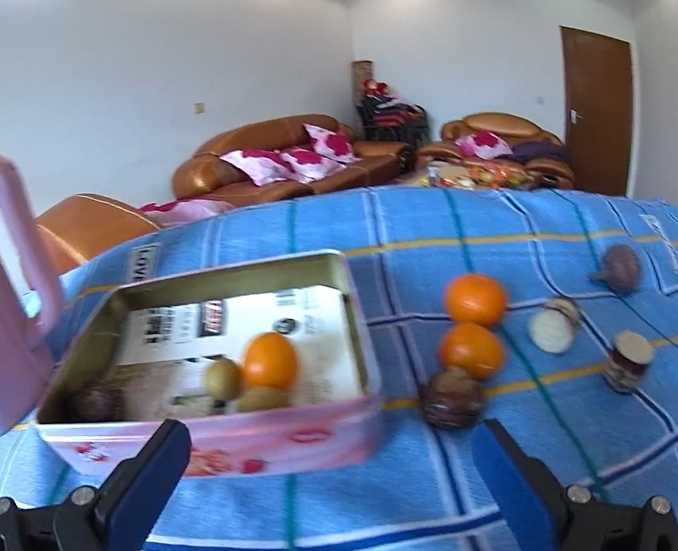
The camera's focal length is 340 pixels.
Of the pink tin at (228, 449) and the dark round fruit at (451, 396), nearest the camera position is the pink tin.
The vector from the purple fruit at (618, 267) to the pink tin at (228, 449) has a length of 35.0 centimeters.
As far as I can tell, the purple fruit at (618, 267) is 24.5 centimeters from the camera.
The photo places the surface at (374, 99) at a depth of 356.6 centimeters.
